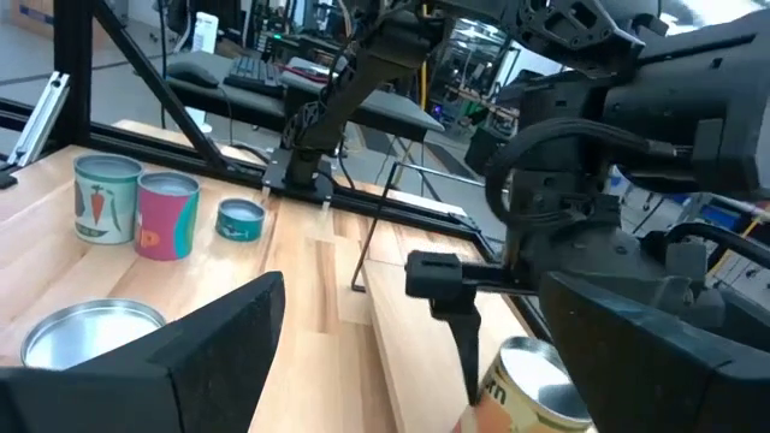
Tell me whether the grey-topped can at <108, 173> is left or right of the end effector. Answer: left
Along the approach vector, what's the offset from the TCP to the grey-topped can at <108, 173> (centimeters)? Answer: 31.0
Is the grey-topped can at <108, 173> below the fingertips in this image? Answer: no
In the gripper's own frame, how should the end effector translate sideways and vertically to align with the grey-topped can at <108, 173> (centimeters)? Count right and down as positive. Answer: (-30.5, 4.4)
